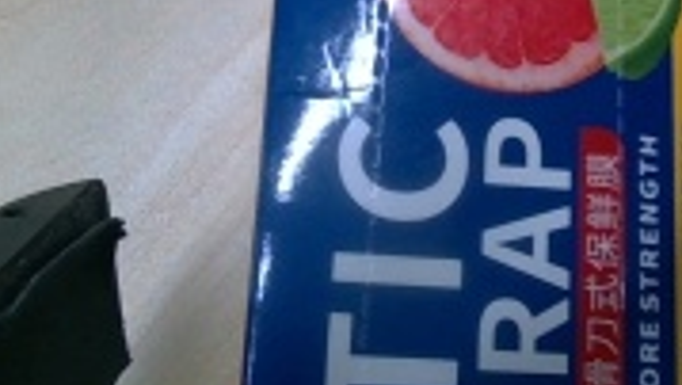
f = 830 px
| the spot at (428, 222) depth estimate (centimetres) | 8.8 |
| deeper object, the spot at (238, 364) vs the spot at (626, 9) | spot at (238, 364) |
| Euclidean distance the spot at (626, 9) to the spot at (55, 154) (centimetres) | 9.2 |
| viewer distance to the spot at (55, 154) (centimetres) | 13.8 |
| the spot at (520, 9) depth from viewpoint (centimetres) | 9.2 |
